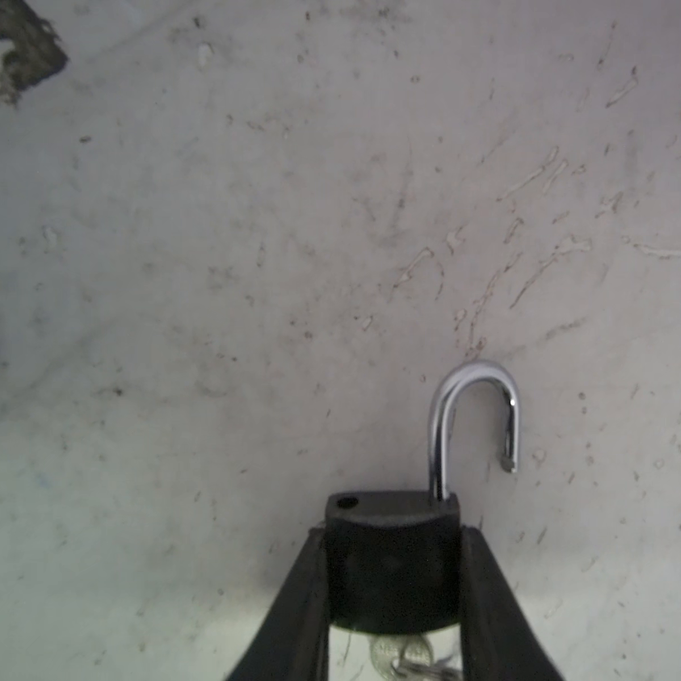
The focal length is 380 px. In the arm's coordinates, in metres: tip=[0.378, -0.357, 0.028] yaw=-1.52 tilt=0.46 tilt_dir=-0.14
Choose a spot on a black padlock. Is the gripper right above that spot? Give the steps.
Black padlock: at (391, 566)
Going straight down, the gripper lands at: (394, 556)
Offset right in the picture ≈ -0.001 m
Offset up in the picture ≈ 0.002 m
Picture right, in the arm's axes = (cos(yaw), sin(yaw)) = (cos(-1.52), sin(-1.52)) = (0.051, -0.999)
Picture up, in the arm's axes = (-sin(yaw), cos(yaw)) = (0.999, 0.051)
Move = offset right · picture right + offset up · picture up = -0.001 · (0.051, -0.999) + 0.002 · (0.999, 0.051) = (0.002, 0.001) m
Goal = tip + move = (0.378, -0.357) + (0.002, 0.001) = (0.380, -0.356) m
Distance to move = √(0.002² + 0.001²) = 0.002 m
Lined up (within 0.02 m)? 0.002 < 0.02, so yes
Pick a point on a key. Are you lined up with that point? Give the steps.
Key: at (402, 654)
Going straight down, the gripper lands at: (394, 556)
Offset right in the picture ≈ 0.003 m
Offset up in the picture ≈ -0.025 m
Picture right, in the arm's axes = (cos(yaw), sin(yaw)) = (cos(-1.52), sin(-1.52)) = (0.051, -0.999)
Picture up, in the arm's axes = (-sin(yaw), cos(yaw)) = (0.999, 0.051)
Move = offset right · picture right + offset up · picture up = 0.003 · (0.051, -0.999) + (-0.025) · (0.999, 0.051) = (-0.025, -0.004) m
Goal = tip + move = (0.378, -0.357) + (-0.025, -0.004) = (0.353, -0.361) m
Distance to move = √((-0.025)² + (-0.004)²) = 0.025 m
Lined up (within 0.02 m)? 0.025 ≥ 0.02, so no
